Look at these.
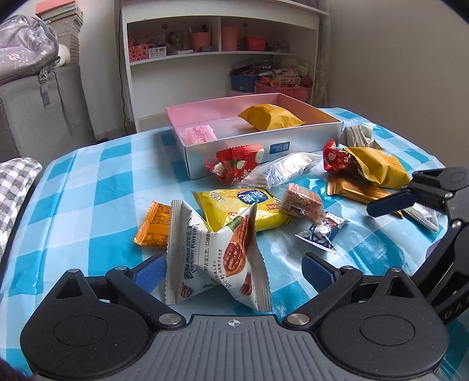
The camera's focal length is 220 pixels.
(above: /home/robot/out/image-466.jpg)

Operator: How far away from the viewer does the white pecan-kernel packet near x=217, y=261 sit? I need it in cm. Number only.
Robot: 13
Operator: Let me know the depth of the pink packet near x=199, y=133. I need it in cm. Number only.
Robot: 30
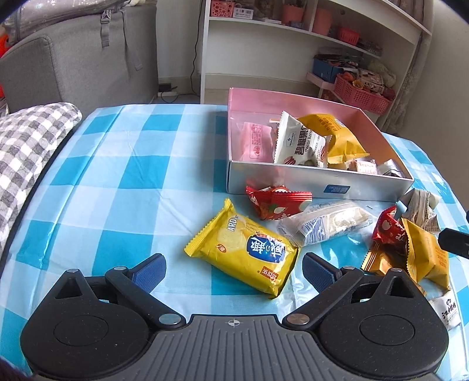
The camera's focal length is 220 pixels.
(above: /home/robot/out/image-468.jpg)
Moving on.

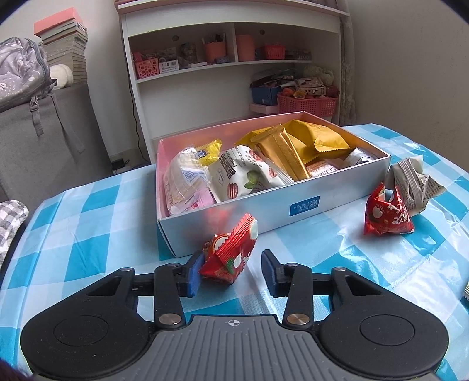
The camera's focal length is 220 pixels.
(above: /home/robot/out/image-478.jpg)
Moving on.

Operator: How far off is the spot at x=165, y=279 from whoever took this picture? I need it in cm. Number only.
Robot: 8
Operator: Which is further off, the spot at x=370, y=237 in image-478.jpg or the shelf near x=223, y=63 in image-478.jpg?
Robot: shelf near x=223, y=63 in image-478.jpg
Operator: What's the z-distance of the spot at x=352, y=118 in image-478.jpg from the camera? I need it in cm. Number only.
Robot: 102
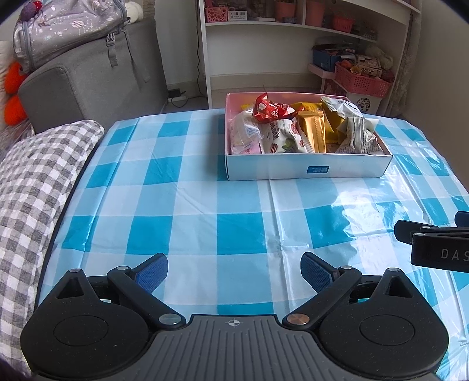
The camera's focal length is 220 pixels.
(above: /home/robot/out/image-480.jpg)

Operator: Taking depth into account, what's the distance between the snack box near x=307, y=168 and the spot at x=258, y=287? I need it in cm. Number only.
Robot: 17
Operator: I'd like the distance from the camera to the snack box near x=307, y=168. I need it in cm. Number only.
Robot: 28
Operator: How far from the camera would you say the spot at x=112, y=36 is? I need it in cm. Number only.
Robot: 38
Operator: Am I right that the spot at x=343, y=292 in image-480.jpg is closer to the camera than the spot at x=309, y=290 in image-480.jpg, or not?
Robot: Yep
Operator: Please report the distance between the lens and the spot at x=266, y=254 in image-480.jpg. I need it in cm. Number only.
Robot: 23
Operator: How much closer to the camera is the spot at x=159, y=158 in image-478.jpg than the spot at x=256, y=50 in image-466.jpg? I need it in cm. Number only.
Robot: 78
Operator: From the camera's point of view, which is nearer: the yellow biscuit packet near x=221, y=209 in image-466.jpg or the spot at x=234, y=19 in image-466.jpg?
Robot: yellow biscuit packet near x=221, y=209 in image-466.jpg
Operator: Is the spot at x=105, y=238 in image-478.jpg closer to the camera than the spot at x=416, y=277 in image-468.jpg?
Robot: Nope
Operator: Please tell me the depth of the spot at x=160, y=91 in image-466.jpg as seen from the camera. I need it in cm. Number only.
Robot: 110
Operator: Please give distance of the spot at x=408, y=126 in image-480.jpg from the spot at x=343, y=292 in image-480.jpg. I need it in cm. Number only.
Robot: 59
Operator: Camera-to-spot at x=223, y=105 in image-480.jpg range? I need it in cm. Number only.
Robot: 107
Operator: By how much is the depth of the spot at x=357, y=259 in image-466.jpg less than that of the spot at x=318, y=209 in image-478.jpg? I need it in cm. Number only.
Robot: 3
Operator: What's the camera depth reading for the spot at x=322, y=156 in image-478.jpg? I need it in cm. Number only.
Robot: 24
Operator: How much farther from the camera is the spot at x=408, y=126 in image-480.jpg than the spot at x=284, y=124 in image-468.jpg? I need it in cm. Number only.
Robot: 17
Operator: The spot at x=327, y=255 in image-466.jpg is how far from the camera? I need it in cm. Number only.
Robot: 18
